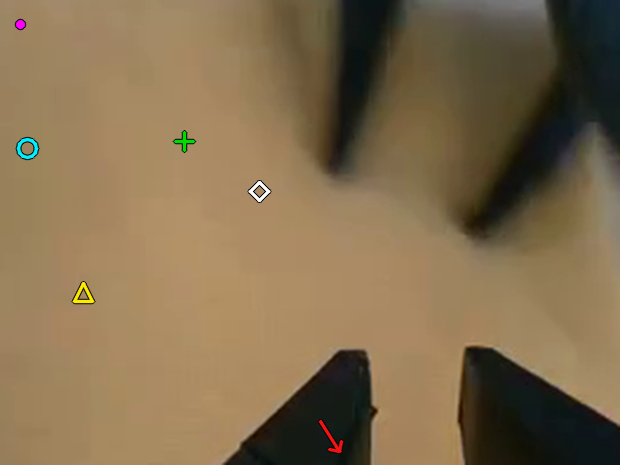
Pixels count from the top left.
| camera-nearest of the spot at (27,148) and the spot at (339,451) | the spot at (339,451) |
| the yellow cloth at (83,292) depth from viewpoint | 0.193 metres |
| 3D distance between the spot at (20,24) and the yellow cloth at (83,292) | 0.085 metres |
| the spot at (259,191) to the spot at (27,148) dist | 0.064 metres |
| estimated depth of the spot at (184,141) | 0.215 metres |
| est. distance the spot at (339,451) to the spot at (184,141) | 0.155 metres |
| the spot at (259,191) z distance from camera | 0.212 metres |
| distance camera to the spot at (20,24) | 0.222 metres |
